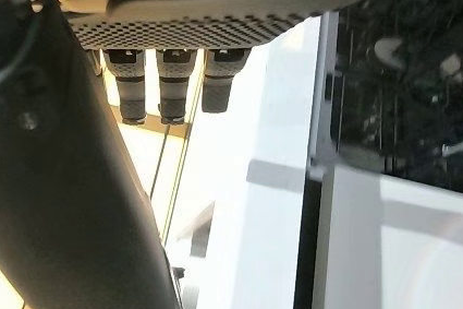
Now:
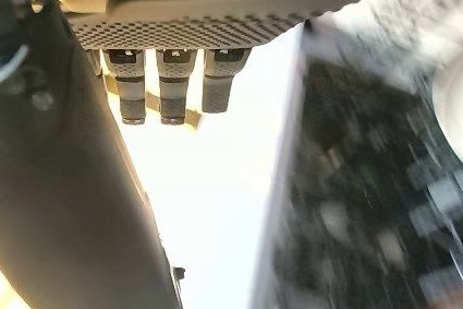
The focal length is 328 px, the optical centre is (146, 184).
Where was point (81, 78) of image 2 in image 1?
on the gripper
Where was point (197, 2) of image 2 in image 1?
on the gripper
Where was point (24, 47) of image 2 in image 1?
on the gripper
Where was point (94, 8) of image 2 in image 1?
on the gripper
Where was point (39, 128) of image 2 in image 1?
on the gripper
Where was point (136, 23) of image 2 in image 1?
on the gripper
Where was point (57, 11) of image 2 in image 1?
on the gripper
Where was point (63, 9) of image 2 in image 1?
on the gripper
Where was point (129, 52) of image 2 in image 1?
on the gripper
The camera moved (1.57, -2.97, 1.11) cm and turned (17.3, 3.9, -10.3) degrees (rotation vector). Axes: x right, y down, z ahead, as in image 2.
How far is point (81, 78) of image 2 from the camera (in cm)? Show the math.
Match in image 1: it moves with the camera, so can't triangulate
Depth by eye ≈ 5.7 cm
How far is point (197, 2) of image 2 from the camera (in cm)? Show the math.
Match in image 1: it moves with the camera, so can't triangulate
Depth by eye ≈ 5.7 cm
